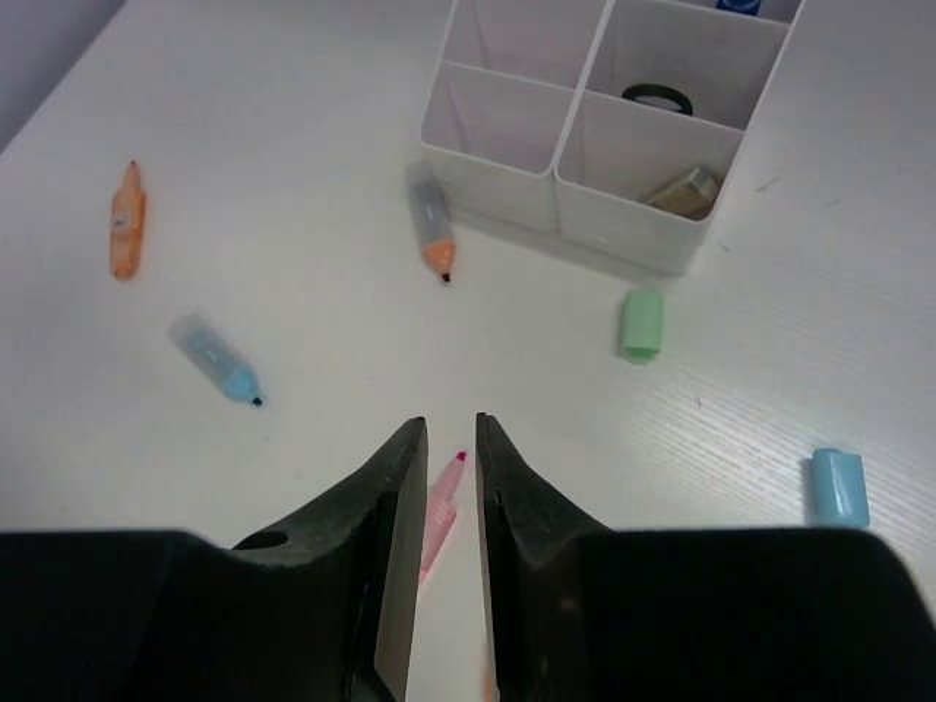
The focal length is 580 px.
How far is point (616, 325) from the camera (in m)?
0.377
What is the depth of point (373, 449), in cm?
38.3
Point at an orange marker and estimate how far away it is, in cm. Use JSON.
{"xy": [127, 208], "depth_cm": 48.3}
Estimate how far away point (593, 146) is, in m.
0.365
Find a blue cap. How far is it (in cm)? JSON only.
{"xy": [840, 496], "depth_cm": 30.5}
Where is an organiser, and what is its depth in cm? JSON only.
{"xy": [534, 145], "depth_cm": 39.3}
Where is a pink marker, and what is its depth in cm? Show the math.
Pixel: (440, 511)
Endpoints: (431, 568), (451, 462)
Span in pixels = √((451 − 431)² + (568 − 462)²) = 108 px
Physical span ≈ 6.5 cm
Distance from the camera = focal length × physical span / span in pixels = 580 × 6.5 / 108 = 34.9 cm
